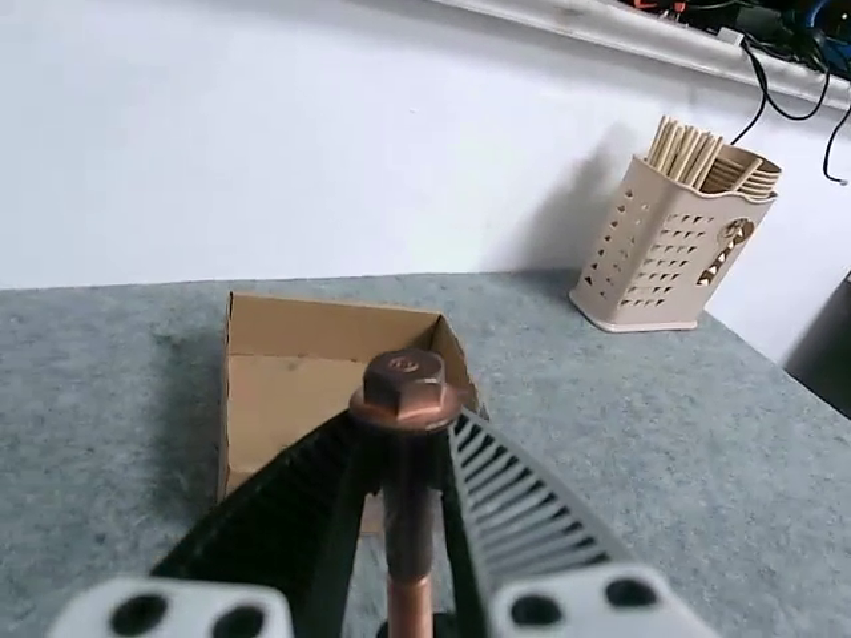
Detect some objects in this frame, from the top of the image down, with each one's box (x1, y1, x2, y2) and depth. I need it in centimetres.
beige plastic utensil holder: [569, 157, 777, 332], 55.6 cm
open cardboard box: [218, 294, 480, 533], 42.7 cm

